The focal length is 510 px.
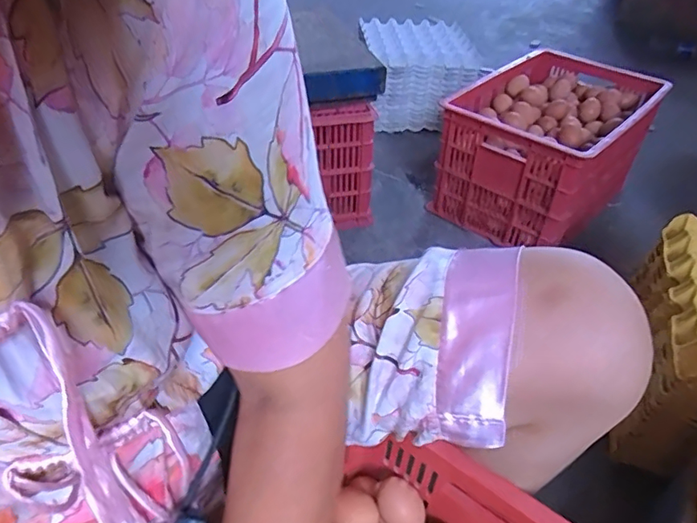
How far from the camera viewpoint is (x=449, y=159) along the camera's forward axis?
1097mm

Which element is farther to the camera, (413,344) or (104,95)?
(413,344)

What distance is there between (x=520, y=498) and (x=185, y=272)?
349 mm

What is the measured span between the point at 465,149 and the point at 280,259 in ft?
2.937

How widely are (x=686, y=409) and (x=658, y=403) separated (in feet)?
0.099

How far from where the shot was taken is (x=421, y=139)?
147.6 cm

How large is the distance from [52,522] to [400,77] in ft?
4.522

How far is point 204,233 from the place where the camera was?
0.213 metres

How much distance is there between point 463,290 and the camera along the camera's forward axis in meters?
0.340

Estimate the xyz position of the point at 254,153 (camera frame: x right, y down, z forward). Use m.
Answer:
(-0.038, -0.043, 0.205)

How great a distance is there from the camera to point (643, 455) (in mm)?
637

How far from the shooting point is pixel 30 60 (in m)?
0.154

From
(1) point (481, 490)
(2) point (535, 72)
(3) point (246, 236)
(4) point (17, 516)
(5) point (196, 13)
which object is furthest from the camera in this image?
(2) point (535, 72)

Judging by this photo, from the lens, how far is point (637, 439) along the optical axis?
2.135 feet

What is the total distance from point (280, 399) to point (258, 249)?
0.096 metres

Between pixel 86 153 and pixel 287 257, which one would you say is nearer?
pixel 86 153

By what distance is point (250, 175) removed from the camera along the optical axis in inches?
8.23

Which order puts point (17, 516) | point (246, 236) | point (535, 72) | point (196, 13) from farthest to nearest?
point (535, 72) → point (17, 516) → point (246, 236) → point (196, 13)

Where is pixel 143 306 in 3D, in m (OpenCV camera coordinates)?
(-0.089, 0.020, 0.222)

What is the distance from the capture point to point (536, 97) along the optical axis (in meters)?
1.163

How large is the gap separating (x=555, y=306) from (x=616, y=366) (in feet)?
0.165

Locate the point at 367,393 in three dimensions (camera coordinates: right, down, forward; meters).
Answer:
(0.013, 0.094, 0.364)

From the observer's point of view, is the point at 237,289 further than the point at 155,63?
Yes
